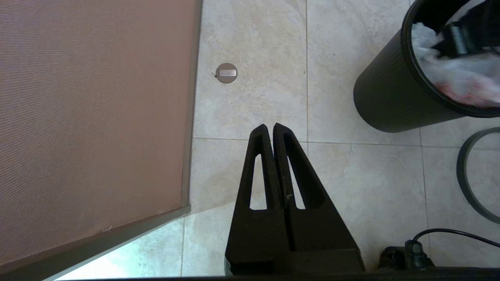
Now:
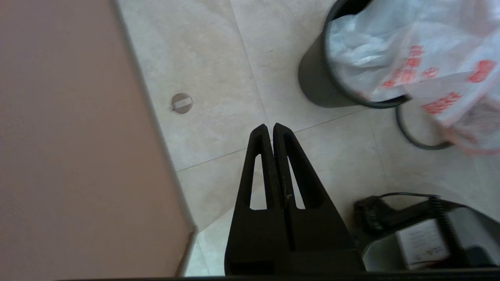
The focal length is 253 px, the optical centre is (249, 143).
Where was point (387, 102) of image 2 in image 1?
[472, 106]
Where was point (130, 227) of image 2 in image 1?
[121, 119]
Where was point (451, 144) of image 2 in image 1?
out of view
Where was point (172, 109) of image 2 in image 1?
[214, 75]
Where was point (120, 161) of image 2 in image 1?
[144, 57]
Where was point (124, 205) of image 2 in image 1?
[126, 93]
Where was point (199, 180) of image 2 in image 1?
[213, 156]
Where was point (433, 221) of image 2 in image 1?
out of view
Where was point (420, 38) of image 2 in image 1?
out of view
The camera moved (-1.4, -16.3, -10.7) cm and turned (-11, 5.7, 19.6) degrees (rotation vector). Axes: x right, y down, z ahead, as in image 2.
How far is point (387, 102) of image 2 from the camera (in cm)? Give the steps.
Match in image 1: (472, 106)
Lens distortion: small
Corrected for the turn = (472, 106) rotated by (11, -5.7, -19.6) degrees = (413, -10)
Disparity in y = -10 - 102 = -112 px
Pixels from centre = -10 - 143 = -153 px
Depth = (focal length * move down - pixels from centre * move ahead) / disparity = (253 * (-16.3) - (-153) * (-10.7)) / (-112) = (-4123.9 - 1637.1) / (-112) = -5761 / (-112) = 51.4 cm
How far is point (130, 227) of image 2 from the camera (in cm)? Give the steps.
Match in image 1: (121, 119)
Lens distortion: small
Corrected for the turn = (121, 119) rotated by (11, -5.7, -19.6) degrees = (76, 120)
Disparity in y = 120 - 227 = -107 px
Pixels from centre = 120 - 143 = -23 px
Depth = (focal length * move down - pixels from centre * move ahead) / disparity = (253 * (-16.3) - (-23) * (-10.7)) / (-107) = (-4123.9 - 246.1) / (-107) = -4370 / (-107) = 40.8 cm
